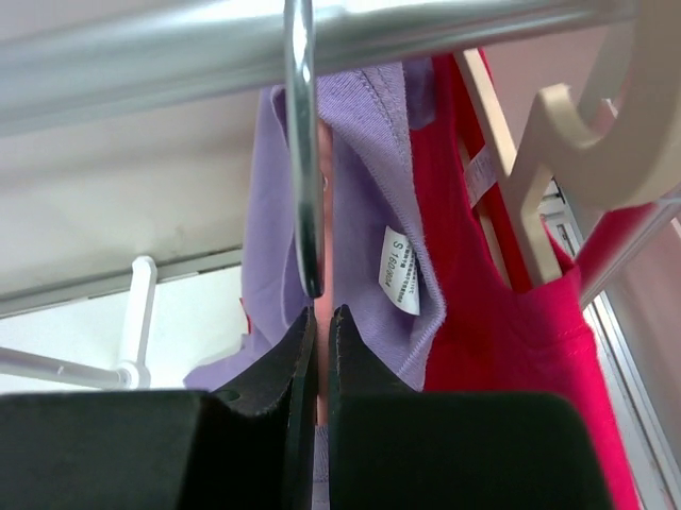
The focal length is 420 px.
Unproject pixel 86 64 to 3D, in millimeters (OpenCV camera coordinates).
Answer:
(-51, -39, 83)

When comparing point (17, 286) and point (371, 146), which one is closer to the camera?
point (371, 146)

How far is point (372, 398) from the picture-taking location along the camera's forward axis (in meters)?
0.034

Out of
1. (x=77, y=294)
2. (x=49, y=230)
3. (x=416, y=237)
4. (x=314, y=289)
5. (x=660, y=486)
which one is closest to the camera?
(x=314, y=289)

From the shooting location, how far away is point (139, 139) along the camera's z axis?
0.435m

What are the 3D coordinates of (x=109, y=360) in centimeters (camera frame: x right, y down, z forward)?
(-34.2, 15.1, 61.1)

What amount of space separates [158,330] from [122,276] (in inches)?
4.88

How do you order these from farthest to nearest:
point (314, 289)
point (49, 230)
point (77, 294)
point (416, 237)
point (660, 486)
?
point (77, 294), point (49, 230), point (660, 486), point (416, 237), point (314, 289)

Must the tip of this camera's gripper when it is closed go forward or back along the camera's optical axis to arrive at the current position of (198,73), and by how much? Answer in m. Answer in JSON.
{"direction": "back", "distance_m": 0.065}

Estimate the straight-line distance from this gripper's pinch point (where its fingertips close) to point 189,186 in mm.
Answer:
425

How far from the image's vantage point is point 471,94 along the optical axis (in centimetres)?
21.2

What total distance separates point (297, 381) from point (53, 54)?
3.20 inches

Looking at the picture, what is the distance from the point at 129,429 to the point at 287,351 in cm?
6.8

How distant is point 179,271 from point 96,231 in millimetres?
131

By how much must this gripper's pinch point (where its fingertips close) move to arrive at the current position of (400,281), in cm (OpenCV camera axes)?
(2.6, -1.1, 0.3)

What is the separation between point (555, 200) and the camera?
0.559m

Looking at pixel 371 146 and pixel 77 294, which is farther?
pixel 77 294

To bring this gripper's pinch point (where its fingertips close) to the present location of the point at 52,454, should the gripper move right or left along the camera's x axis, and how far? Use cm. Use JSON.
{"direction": "left", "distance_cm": 1.6}

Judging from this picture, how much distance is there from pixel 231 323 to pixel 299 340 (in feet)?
1.688

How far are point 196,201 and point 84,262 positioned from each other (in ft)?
0.788

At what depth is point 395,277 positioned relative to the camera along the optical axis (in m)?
0.153

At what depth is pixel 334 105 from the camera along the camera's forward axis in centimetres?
12.3

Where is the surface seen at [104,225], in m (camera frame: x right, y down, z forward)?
(-0.320, -0.044, 0.562)

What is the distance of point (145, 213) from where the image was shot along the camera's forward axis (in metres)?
0.552

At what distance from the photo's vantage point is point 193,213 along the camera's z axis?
0.569m

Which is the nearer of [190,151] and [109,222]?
[190,151]

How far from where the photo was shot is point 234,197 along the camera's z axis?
21.72 inches
